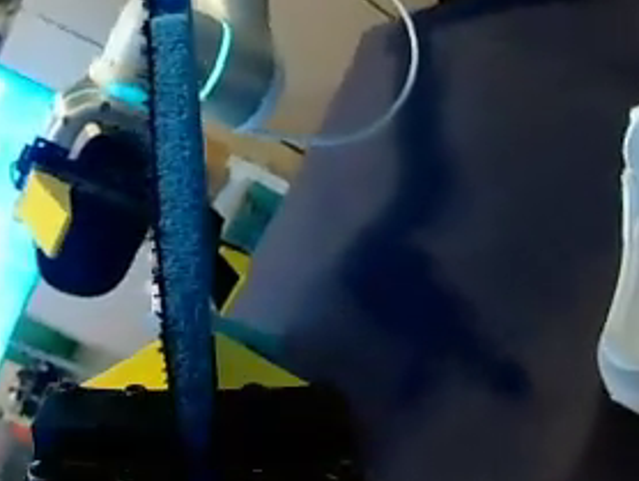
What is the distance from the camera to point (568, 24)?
47.4cm

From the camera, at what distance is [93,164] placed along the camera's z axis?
0.273 m

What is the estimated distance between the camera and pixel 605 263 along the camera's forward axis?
13.98 inches

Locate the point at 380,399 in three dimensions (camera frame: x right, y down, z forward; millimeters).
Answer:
(74, 178, 527)

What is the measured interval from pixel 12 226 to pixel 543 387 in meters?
1.485

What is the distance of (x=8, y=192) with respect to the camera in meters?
1.282

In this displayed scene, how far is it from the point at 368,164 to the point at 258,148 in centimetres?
159.8

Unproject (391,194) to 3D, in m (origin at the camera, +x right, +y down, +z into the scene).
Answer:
(0.105, -0.063, 0.699)

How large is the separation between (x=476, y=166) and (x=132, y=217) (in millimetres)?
409

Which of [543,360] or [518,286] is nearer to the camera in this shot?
[543,360]

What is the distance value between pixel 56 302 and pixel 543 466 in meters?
2.620

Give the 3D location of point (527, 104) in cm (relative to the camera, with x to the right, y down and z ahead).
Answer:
(24.4, -14.0, 50.7)

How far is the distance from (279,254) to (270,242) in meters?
0.069

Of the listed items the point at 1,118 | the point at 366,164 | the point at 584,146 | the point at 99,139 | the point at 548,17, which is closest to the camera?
the point at 99,139

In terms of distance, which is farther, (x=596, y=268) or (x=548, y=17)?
(x=548, y=17)

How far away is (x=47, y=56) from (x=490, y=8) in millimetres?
2008

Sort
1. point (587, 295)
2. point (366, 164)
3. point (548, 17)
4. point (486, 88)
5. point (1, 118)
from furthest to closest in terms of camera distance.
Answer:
point (1, 118) > point (366, 164) > point (486, 88) > point (548, 17) > point (587, 295)

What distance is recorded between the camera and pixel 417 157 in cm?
67.4

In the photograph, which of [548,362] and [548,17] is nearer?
[548,362]

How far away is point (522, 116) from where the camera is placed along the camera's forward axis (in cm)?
51.0

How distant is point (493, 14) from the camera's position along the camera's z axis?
0.619 m

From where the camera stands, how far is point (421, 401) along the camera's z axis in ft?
1.555

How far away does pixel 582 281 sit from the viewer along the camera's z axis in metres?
0.370
